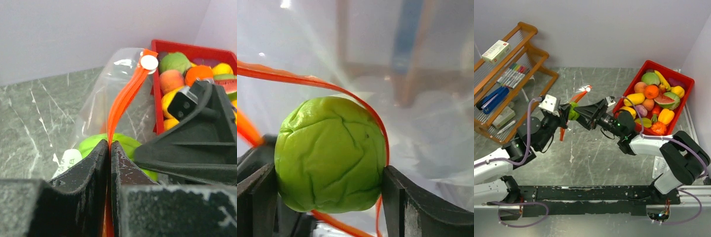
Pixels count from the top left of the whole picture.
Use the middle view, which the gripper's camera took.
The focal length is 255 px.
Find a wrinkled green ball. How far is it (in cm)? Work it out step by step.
Pixel: (328, 141)
Endpoints: (329, 96), (329, 213)
Span in pixels = 213 - 96 = 117 px
Physical span ≈ 6.1 cm
Distance from the camera = focal length · physical span / span in pixels = 255 · 6.1 / 117 = 13.3 cm
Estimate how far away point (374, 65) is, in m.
0.56
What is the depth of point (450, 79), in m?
0.51
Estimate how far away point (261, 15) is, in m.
0.64
